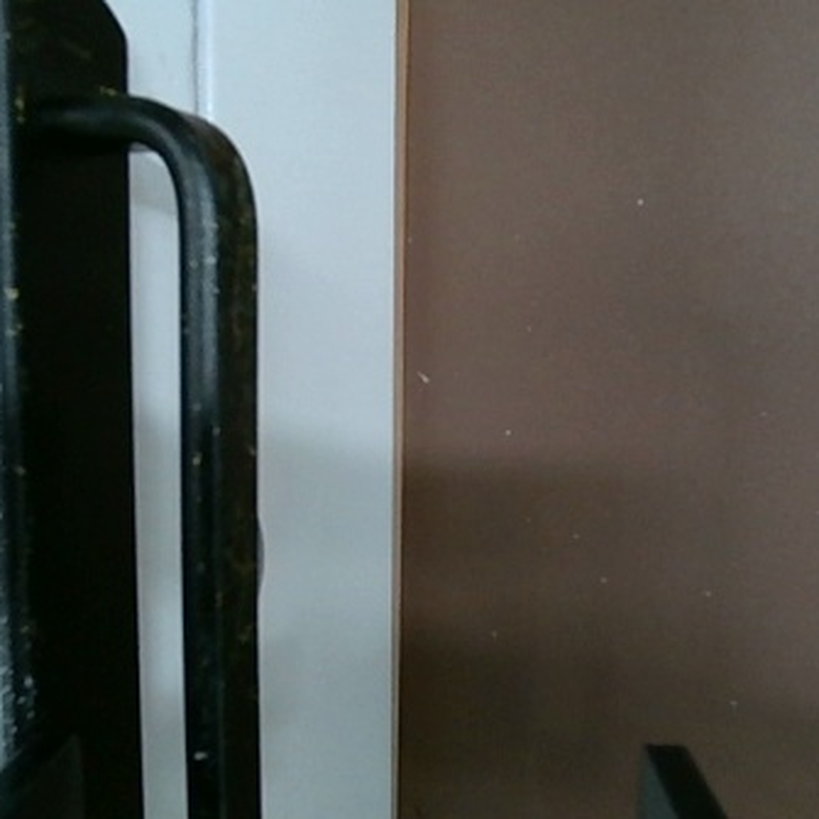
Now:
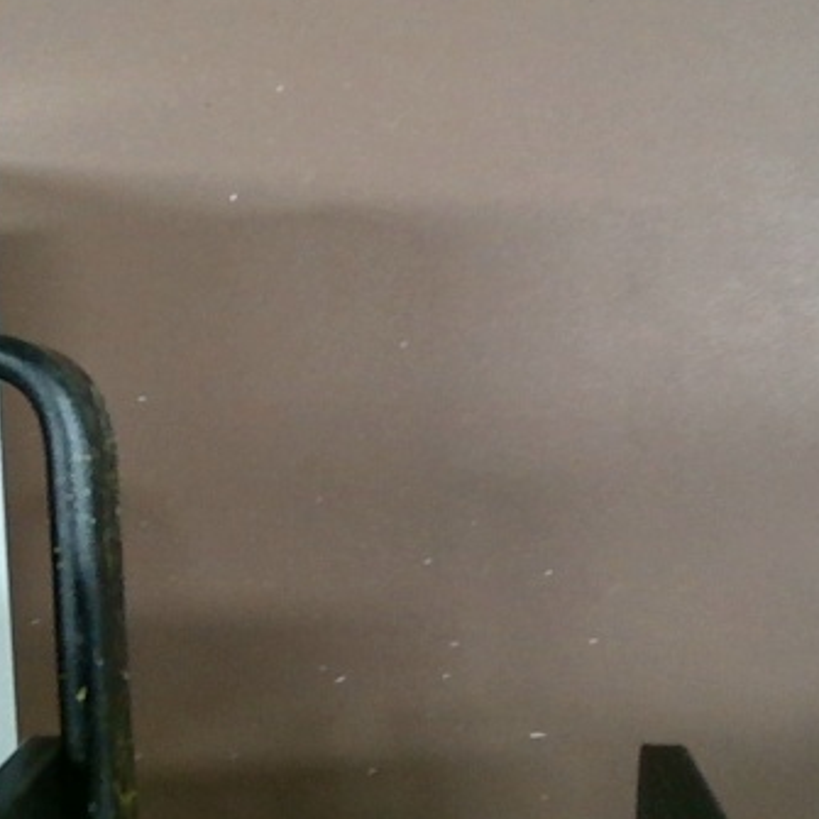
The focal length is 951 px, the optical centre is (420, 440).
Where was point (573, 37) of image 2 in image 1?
out of view
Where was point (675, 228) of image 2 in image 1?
out of view
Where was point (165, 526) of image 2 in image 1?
[656, 344]
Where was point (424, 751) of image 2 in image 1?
out of view
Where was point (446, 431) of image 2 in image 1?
out of view
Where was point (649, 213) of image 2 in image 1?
out of view
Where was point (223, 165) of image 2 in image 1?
out of view
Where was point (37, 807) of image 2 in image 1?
on the gripper
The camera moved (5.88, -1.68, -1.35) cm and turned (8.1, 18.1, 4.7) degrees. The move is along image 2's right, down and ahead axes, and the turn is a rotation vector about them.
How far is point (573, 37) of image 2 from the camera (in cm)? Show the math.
Match in image 1: out of view, so can't triangulate
Depth by eye ≈ 29.4 cm
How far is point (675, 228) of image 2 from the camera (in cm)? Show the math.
Match in image 1: out of view, so can't triangulate
Depth by eye ≈ 29.1 cm
